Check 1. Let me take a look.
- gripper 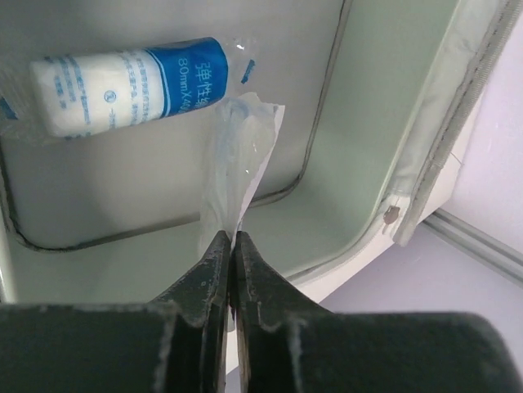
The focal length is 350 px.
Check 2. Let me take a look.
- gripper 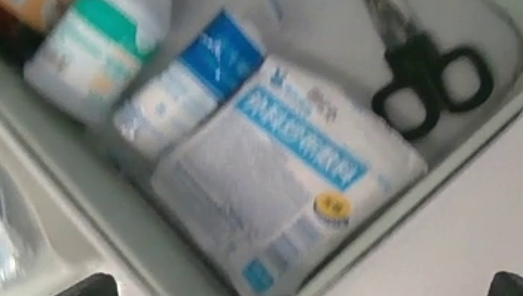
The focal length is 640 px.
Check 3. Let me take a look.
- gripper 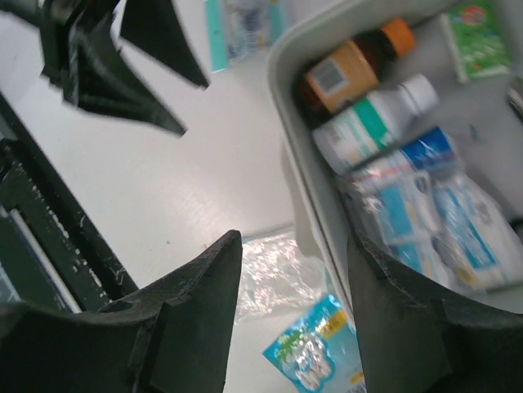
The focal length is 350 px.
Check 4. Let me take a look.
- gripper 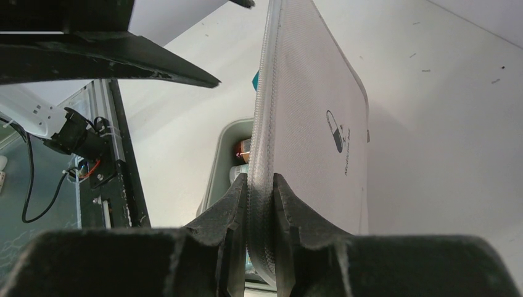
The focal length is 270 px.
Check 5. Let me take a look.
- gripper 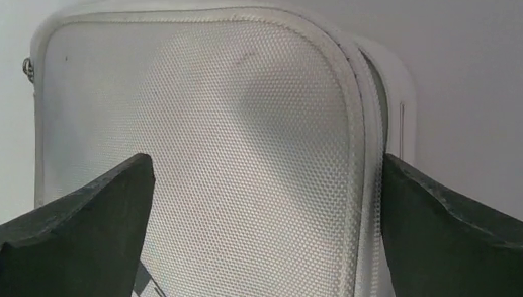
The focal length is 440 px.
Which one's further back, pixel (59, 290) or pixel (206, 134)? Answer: pixel (206, 134)
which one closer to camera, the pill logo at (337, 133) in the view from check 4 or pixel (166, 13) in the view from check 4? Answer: the pill logo at (337, 133) in the view from check 4
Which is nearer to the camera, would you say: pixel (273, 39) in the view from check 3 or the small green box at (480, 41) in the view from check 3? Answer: the small green box at (480, 41) in the view from check 3
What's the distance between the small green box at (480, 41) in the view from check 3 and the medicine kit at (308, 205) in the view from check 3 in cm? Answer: 18.6 centimetres
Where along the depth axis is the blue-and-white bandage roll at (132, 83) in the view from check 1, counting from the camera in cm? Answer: 13.8 centimetres
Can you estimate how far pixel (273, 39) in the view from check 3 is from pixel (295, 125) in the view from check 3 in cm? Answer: 13.3 centimetres
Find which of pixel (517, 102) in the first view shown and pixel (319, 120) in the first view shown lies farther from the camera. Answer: pixel (517, 102) in the first view shown
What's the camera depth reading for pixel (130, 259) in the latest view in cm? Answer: 12.7 centimetres
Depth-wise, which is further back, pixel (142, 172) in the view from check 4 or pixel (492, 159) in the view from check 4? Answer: pixel (142, 172) in the view from check 4
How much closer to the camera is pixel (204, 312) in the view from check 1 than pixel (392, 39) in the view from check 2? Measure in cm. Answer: 26.8 centimetres
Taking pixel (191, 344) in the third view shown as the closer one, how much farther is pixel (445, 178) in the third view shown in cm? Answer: 18.4 centimetres
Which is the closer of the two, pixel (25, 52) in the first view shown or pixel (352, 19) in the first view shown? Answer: pixel (25, 52) in the first view shown
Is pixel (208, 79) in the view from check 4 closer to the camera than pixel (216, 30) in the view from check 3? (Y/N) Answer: Y
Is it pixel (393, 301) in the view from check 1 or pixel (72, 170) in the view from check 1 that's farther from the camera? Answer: pixel (393, 301) in the view from check 1
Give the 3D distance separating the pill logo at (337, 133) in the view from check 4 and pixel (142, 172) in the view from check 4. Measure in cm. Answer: 48.6 centimetres
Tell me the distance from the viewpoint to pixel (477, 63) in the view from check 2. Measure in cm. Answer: 32.5 centimetres
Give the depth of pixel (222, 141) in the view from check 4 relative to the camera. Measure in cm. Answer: 44.1 centimetres
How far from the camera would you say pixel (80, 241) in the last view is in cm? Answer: 9.2 centimetres
